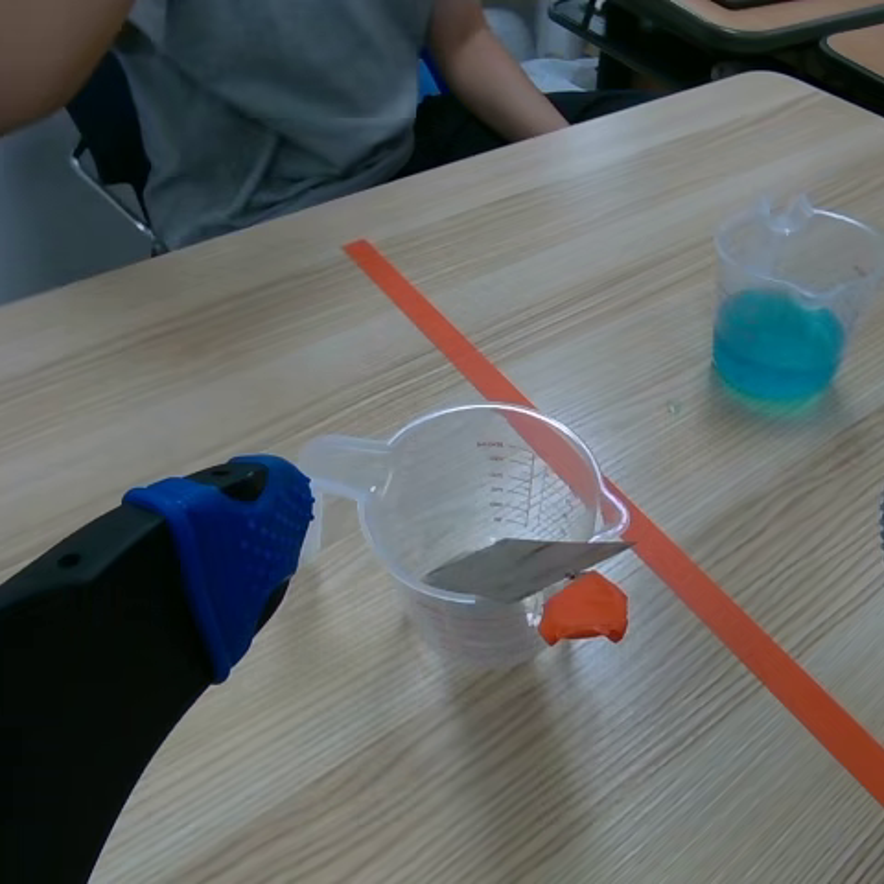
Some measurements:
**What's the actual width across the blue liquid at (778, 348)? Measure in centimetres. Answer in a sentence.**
It's about 7.1 centimeters across.

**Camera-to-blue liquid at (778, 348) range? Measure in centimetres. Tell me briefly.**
Roughly 40.4 centimeters.

